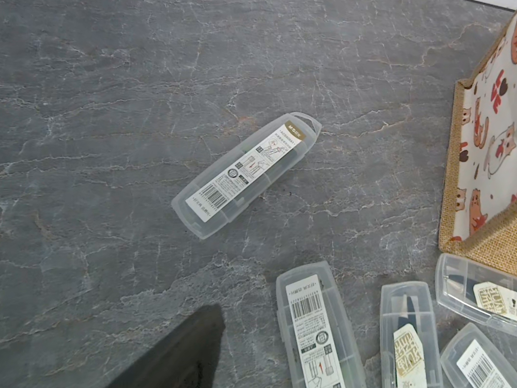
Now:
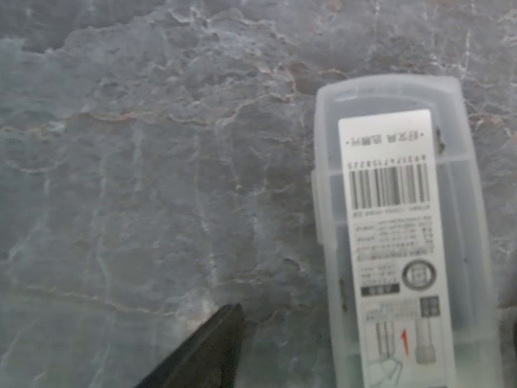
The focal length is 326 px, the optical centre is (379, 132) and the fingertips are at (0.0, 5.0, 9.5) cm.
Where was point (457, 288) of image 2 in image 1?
[337, 339]
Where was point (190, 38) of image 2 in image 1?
[222, 272]
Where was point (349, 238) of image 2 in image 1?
[294, 331]
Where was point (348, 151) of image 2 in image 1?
[290, 297]
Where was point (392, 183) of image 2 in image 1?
[307, 304]
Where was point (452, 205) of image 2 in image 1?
[330, 306]
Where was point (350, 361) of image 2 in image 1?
[300, 384]
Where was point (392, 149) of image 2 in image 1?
[305, 291]
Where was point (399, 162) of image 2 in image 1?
[308, 296]
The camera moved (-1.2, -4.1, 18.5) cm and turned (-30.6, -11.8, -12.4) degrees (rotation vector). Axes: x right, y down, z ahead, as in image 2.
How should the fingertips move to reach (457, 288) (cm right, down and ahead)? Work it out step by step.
In image 1: (337, 339)
Lens distortion: small, but non-square pixels can throw off triangulation
Estimated depth ≈ 8.4 cm
Right of the camera ≈ 2.0 cm
Down from the camera ≈ 3.8 cm
Offset = (right, down, depth) - fingertips = (2.0, 3.8, 8.4) - (0.0, 5.0, 9.5) = (2.0, -1.2, -1.1) cm
Is that point where the fingertips would close? maybe
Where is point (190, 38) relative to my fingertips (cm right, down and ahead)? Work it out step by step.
In image 1: (222, 272)
Lens distortion: small
With the camera's turn undone = (222, 272) rotated by (30.6, 11.8, 12.4) degrees = (300, 62)
Parallax in x = 300 - 190 = 110 px
Pixels from centre = 300 - 379 = -79 px
Depth = (focal length * move right - pixels from centre * move ahead) / parallax = (326 * (-1.2) - (-79) * 18.5) / 110 = (-391.2 - (-1461.5)) / 110 = 1070.3 / 110 = 9.7 cm
Right of the camera ≈ -5.6 cm
Down from the camera ≈ -2.6 cm
Offset = (right, down, depth) - fingertips = (-5.6, -2.6, 9.7) - (0.0, 5.0, 9.5) = (-5.6, -7.6, 0.2) cm
Is that point where the fingertips would close? no
